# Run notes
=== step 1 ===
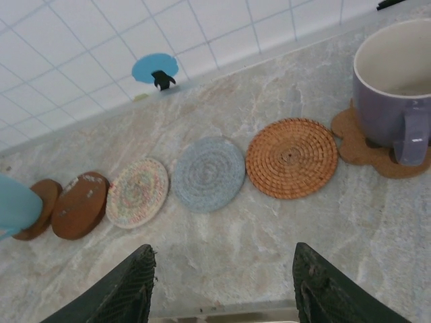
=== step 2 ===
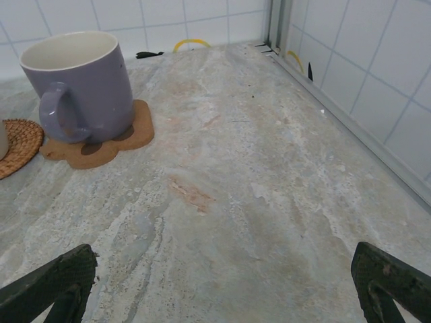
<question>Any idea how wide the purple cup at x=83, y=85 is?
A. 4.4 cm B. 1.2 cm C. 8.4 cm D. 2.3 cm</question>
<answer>C</answer>
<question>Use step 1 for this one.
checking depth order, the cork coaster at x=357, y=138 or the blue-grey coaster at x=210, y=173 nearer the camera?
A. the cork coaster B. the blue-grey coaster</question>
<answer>A</answer>
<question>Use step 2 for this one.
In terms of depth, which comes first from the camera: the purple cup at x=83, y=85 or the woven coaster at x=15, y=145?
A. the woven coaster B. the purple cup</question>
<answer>B</answer>
